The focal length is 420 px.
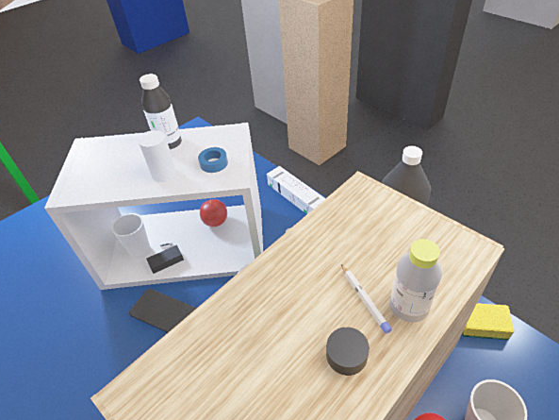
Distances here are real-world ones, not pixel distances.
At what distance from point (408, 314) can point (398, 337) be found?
0.096 feet

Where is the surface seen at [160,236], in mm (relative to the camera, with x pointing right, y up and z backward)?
(-281, -62, -1003)

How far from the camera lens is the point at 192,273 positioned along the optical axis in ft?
3.023

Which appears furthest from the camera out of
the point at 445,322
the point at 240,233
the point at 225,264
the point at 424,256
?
the point at 240,233

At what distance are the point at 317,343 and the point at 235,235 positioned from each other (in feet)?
1.721

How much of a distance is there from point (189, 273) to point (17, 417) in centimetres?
38.6

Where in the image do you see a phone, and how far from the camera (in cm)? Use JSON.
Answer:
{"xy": [160, 310], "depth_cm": 87.0}

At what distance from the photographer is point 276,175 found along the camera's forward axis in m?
1.090

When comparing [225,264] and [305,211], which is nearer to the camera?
[225,264]

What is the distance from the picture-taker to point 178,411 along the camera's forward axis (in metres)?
0.453

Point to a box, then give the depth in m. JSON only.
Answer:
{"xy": [294, 190], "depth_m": 1.046}

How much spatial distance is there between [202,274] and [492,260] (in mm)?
586

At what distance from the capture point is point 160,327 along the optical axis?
84.3 cm

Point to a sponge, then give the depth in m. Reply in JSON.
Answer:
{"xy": [489, 323], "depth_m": 0.765}

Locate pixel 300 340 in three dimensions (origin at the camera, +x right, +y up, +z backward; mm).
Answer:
(25, -155, -499)

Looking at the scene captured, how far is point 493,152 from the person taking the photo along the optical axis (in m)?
2.118

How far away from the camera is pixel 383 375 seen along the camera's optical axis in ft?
1.516

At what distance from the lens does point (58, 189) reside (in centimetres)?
77.7

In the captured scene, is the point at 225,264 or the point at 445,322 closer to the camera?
the point at 445,322

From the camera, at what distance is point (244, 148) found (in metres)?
0.822
